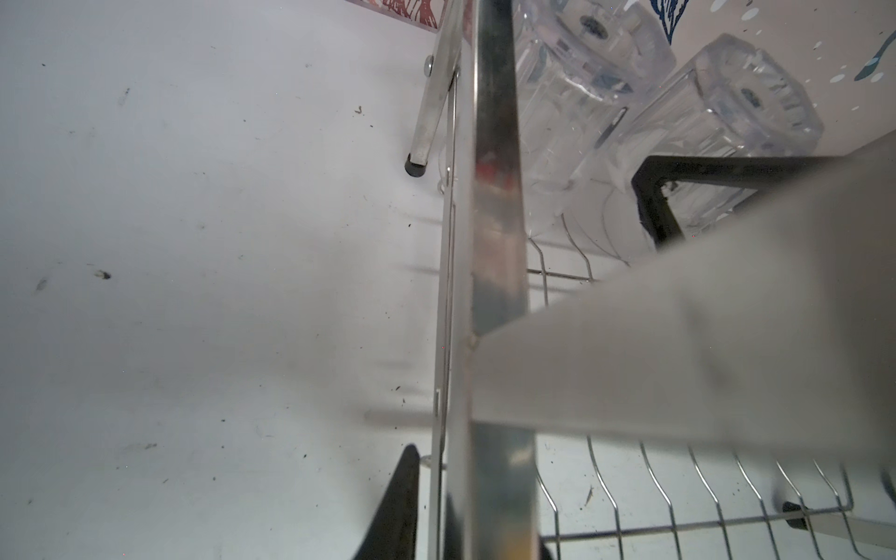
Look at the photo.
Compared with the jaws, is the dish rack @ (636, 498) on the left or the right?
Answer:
Right
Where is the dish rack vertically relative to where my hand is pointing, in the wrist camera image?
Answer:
13.7cm down
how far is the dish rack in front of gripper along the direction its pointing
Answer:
6.4cm
